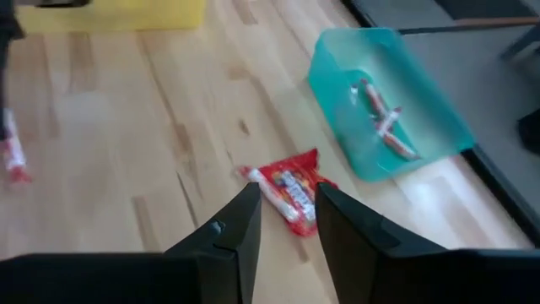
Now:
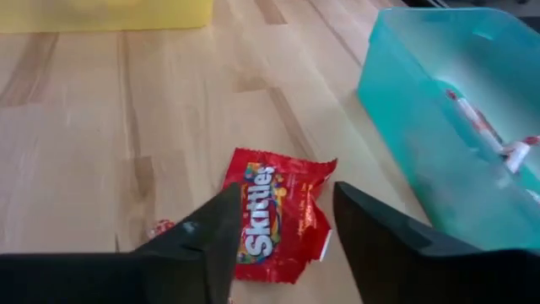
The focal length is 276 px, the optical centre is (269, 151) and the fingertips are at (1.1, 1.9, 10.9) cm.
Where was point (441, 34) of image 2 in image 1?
[359, 42]
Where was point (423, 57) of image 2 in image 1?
[349, 57]
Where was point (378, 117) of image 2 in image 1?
[319, 96]
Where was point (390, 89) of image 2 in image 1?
[326, 81]
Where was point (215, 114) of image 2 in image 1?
[218, 95]
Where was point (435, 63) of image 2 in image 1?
[357, 59]
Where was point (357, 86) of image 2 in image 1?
[307, 75]
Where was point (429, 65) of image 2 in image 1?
[353, 61]
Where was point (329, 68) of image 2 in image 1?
[288, 60]
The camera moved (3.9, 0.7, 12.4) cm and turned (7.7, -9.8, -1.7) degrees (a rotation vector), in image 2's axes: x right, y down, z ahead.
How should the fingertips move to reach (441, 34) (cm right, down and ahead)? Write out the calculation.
Same point in image 1: (359, 42)
Lens distortion: small
Without the rotation = (359, 42) rotated by (-7.7, 9.8, 1.7) degrees = (412, 80)
Shift in y = 80 - 34 = 46 px
Pixels from centre = 80 - 151 = -71 px
Depth = (focal length * move down - pixels from centre * move ahead) / shift = (276 * 0.7 - (-71) * 12.4) / 46 = (193.2 - (-880.4)) / 46 = 1073.6 / 46 = 23.3 cm
Right of the camera ≈ 14.8 cm
Down from the camera ≈ -10.0 cm
Offset = (right, down, depth) - fingertips = (14.8, -10.0, 23.3) - (1.1, 1.9, 10.9) = (13.7, -11.9, 12.4) cm
Would the fingertips close on that exact spot? no
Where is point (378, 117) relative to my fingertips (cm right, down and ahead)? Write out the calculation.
Same point in image 1: (319, 96)
Lens distortion: small, but the point shifts too little to triangulate reliably
Estimated depth ≈ 21.8 cm
Right of the camera = (x - centre x) * depth / focal length = (378 - 269) * 21.8 / 276 = 8.6 cm
Down from the camera = (y - centre y) * depth / focal length = (117 - 151) * 21.8 / 276 = -2.7 cm
Offset = (right, down, depth) - fingertips = (8.6, -2.7, 21.8) - (1.1, 1.9, 10.9) = (7.5, -4.6, 10.9) cm
Would the fingertips close on that exact spot? no
